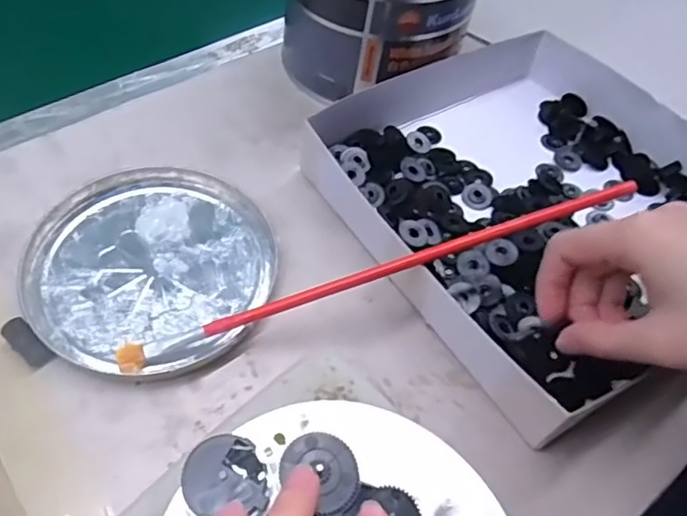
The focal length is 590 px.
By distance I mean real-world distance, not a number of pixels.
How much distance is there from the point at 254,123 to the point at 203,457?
240 millimetres

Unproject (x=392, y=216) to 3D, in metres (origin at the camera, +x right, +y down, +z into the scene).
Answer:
(0.028, -0.025, 0.340)

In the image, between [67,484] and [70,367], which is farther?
[70,367]

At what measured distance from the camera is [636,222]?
0.242 meters

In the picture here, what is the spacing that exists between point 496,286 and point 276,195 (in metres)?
0.136

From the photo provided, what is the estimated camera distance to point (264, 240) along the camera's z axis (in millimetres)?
326

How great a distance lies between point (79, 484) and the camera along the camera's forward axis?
0.243 m

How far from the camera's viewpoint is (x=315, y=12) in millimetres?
362

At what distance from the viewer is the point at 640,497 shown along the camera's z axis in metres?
0.274

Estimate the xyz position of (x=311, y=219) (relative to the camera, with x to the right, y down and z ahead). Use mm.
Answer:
(-20, -23, 347)

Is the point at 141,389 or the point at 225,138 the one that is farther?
the point at 225,138

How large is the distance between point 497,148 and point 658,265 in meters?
0.263

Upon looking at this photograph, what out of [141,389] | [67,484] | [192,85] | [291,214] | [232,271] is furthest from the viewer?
[192,85]

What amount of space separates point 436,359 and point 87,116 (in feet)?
0.884

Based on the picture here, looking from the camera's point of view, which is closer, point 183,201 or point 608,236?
point 608,236

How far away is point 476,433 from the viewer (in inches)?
11.07

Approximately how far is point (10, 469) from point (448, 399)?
0.196 metres

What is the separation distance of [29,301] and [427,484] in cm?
20.7

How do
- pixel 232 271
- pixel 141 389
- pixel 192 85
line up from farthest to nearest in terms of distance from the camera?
pixel 192 85
pixel 232 271
pixel 141 389

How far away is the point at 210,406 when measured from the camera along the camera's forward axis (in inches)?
10.62

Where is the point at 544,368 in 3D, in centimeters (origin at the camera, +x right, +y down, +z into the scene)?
(9.8, 5.4, 30.3)

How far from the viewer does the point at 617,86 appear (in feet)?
1.291

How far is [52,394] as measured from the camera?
26.3 cm
